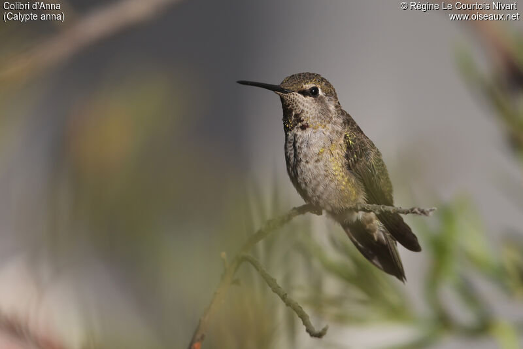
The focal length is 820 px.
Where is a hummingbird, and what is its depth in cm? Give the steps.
Location: (339, 169)
Edges: (286, 78), (404, 281)
Size in the image = √((404 - 286)² + (281 - 78)²) = 235 px
Physical size ≈ 8.3 cm
Depth = focal length · physical size / size in the image = 820 · 8.3 / 235 = 29.0 cm
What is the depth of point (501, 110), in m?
0.299
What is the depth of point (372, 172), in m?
0.269
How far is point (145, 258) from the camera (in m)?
0.250
